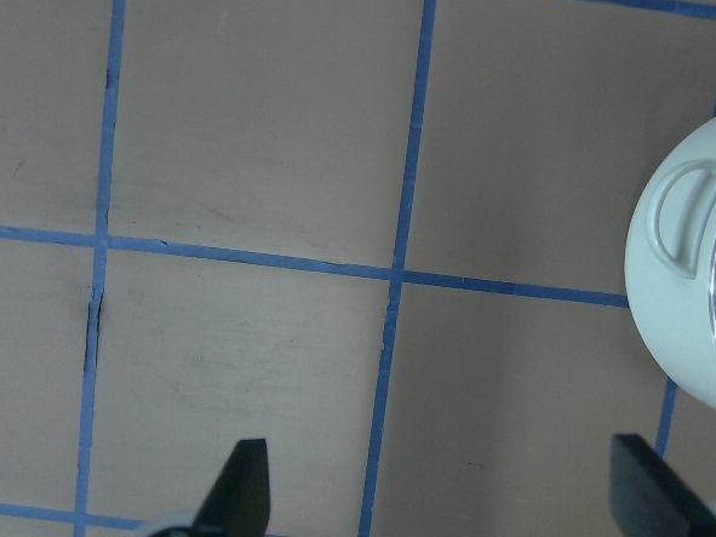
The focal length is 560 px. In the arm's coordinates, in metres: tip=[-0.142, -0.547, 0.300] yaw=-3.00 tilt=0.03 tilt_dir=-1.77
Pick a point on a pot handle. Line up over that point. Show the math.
Pot handle: pixel (682, 264)
Spot straight below the gripper: (402, 289)
Error right in the image ≈ 0.174 m
Error up in the image ≈ 0.031 m
Image right, in the arm's axes = (cos(yaw), sin(yaw)) = (cos(-3.00), sin(-3.00)) = (-0.990, -0.141)
Image up, in the arm's axes = (-sin(yaw), cos(yaw)) = (0.141, -0.990)
Move = error right * image right + error up * image up = 0.174 * (-0.990, -0.141) + 0.031 * (0.141, -0.990) = (-0.168, -0.055) m
Goal = tip + move = (-0.142, -0.547) + (-0.168, -0.055) = (-0.310, -0.602) m
Length of the move = sqrt((-0.168)^2 + (-0.055)^2) = 0.177 m
Lined up to begin with (within 0.02 m)? 0.177 >= 0.02, so no
